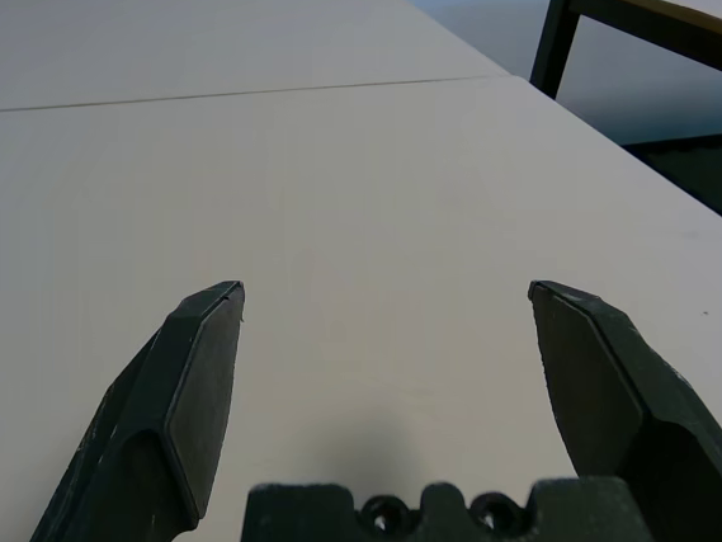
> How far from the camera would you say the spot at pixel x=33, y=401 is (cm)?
18.4 cm.
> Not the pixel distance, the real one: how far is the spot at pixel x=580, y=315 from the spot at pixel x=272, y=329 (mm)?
149 mm.
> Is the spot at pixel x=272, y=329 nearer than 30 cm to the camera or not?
Yes.
